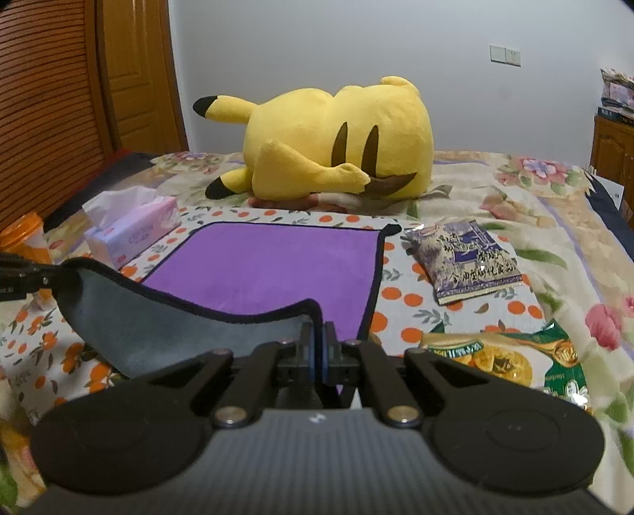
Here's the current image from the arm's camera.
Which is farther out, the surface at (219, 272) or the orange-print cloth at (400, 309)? surface at (219, 272)
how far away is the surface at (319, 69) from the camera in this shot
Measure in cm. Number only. 134.8
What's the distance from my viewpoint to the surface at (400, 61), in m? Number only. 1.206
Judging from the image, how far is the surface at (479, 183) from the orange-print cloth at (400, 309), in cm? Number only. 48.1
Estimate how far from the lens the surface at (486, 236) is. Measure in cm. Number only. 32.4
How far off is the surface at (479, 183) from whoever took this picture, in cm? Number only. 59.0
